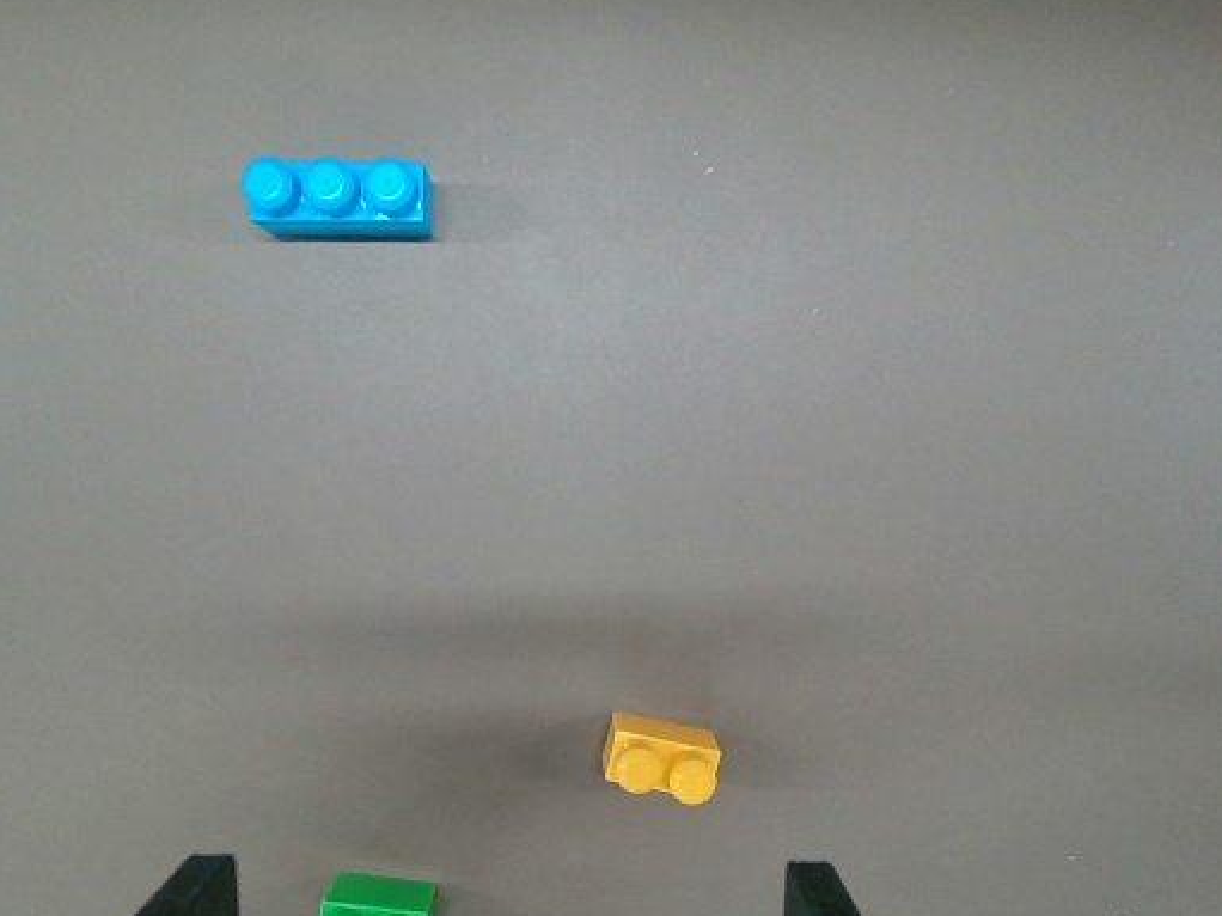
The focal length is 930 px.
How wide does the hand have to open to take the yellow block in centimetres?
4.2 cm
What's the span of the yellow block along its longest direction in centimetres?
6.3 cm
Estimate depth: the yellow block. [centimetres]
52.4 cm
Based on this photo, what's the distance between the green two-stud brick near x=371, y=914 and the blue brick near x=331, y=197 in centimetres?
39.9 cm
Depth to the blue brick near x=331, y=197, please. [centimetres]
47.9 cm
